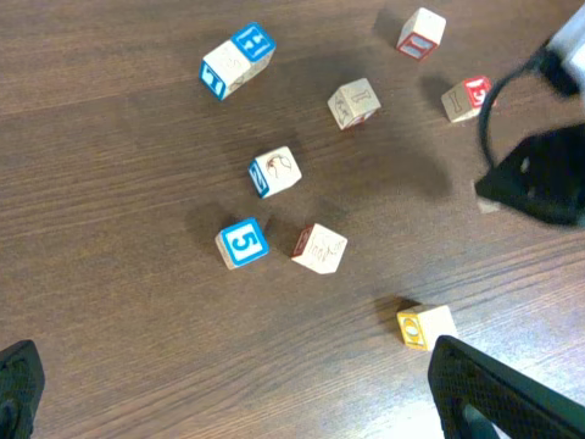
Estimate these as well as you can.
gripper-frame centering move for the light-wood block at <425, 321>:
0.153 meters right / 0.144 meters down
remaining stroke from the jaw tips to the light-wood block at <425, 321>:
0.183 meters
